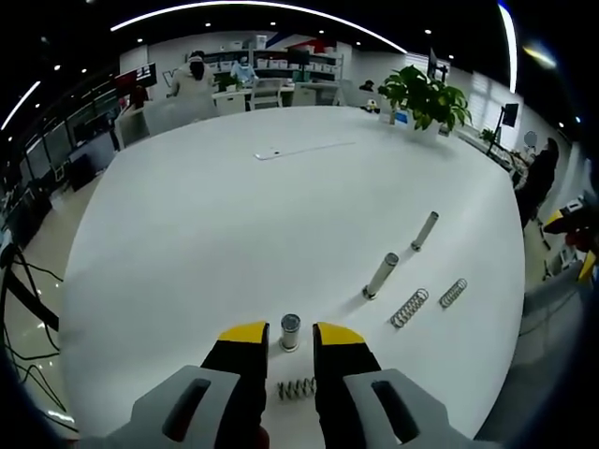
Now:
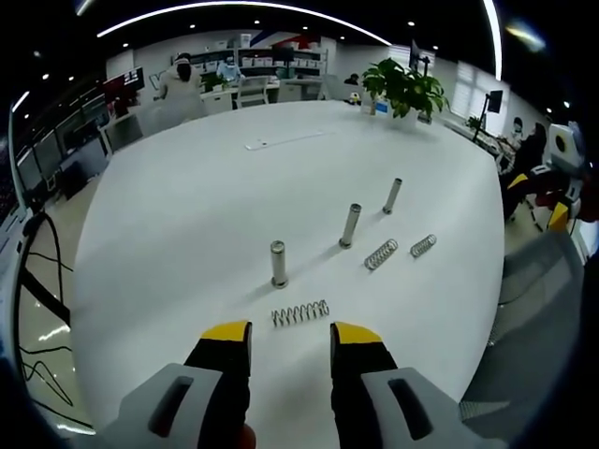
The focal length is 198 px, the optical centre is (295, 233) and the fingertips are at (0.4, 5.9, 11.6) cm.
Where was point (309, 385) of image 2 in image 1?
out of view
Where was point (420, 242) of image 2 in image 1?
[450, 290]
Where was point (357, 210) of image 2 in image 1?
[393, 262]
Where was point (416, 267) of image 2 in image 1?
[445, 317]
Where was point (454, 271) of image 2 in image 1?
[480, 320]
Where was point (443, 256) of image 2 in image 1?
[470, 303]
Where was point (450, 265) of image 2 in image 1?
[477, 312]
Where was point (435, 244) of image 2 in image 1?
[465, 289]
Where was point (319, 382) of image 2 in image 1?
out of view
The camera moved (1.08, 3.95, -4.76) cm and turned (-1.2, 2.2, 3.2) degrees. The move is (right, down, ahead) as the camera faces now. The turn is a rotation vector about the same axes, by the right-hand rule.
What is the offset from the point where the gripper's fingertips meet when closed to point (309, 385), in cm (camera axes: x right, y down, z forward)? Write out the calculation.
Match in image 1: out of view, so can't triangulate
Estimated depth ≈ 12.8 cm
Right of the camera ≈ 1.2 cm
Down from the camera ≈ 12.6 cm
Offset = (right, down, depth) - fingertips = (1.2, 12.6, 12.8) - (0.4, 5.9, 11.6) = (0.8, 6.7, 1.2) cm
Between the fingers? no
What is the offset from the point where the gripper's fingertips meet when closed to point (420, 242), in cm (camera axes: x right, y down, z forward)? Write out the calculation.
Match in image 1: (450, 290)
Lens distortion: too large to triangulate
Estimated depth ≈ 23.0 cm
Right of the camera ≈ 17.0 cm
Down from the camera ≈ 1.3 cm
Offset = (right, down, depth) - fingertips = (17.0, 1.3, 23.0) - (0.4, 5.9, 11.6) = (16.6, -4.6, 11.4) cm
Between the fingers? no
